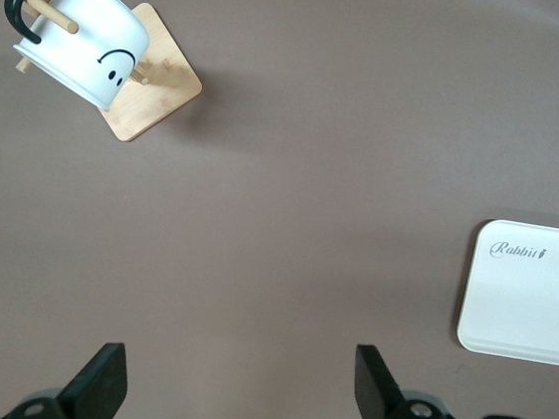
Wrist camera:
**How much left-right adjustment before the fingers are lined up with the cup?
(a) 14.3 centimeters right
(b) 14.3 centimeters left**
b

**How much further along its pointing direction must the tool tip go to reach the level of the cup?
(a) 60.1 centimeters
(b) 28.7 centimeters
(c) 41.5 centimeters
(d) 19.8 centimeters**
d

